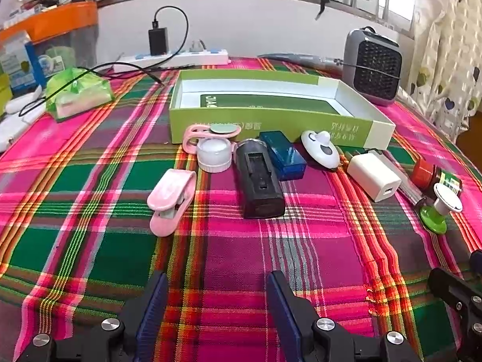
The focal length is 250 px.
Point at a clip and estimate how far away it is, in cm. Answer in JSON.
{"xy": [169, 199], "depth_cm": 13.5}
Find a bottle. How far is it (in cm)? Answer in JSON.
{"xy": [425, 176], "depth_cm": 16.8}
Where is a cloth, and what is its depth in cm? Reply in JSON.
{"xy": [50, 244], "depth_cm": 14.0}
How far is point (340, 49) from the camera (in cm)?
57.9
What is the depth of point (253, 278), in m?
0.127
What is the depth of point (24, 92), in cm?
37.4
